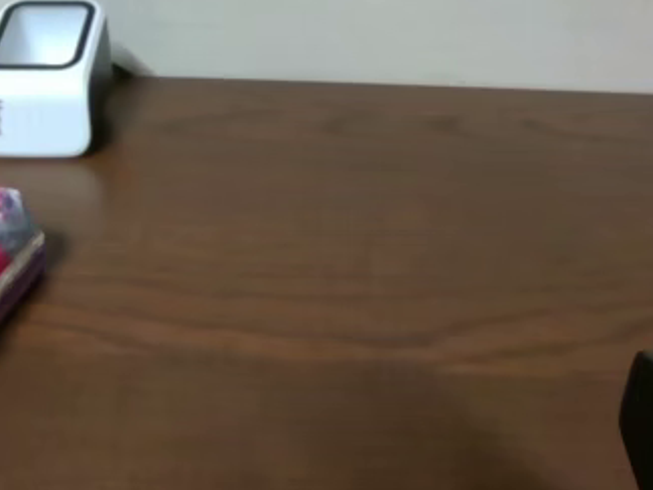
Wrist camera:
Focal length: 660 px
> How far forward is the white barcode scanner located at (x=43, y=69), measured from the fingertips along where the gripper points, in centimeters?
About 37.7 centimeters
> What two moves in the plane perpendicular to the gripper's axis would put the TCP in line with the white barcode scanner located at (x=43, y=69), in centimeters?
Left 17.1 centimeters, down 4.8 centimeters
